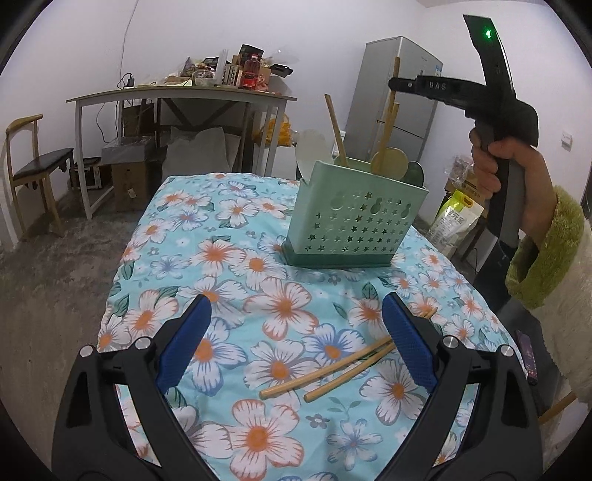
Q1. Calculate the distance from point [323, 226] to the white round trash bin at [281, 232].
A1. The camera can't see the white round trash bin from here.

Q2. Point to the flowered tablecloth, then give the depth in metres.
A2. [237, 259], 0.268 m

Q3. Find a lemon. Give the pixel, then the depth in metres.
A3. I don't see the lemon anywhere in the frame.

Q4. From this vantage point, how far off is the green perforated utensil holder?
A4. roughly 0.288 m

Q5. Tell me if point [471, 315] is farther away than point [434, 148]. Answer yes or no.
A5. no

Q6. I'd like the distance from the camera to point [345, 188].
A6. roughly 0.252 m

